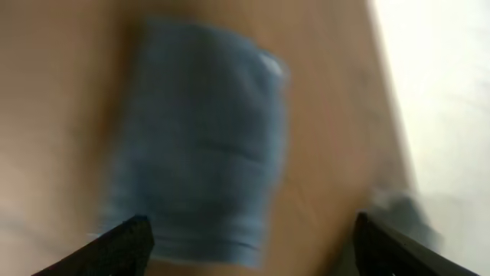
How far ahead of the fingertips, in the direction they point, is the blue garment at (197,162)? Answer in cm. roughly 12.2 cm
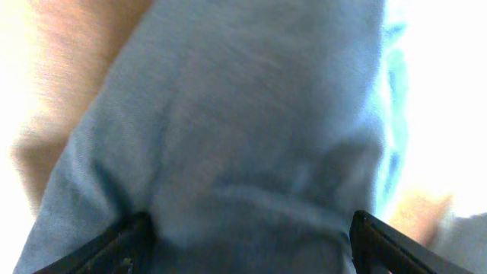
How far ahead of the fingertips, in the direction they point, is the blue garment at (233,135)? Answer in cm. roughly 2.6 cm
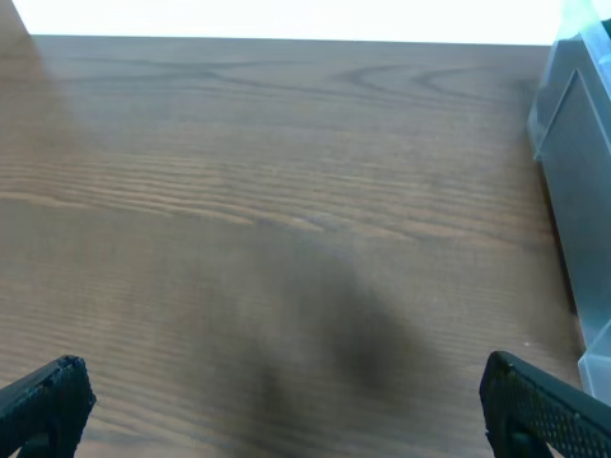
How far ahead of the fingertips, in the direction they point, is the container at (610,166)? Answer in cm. roughly 17.4 cm
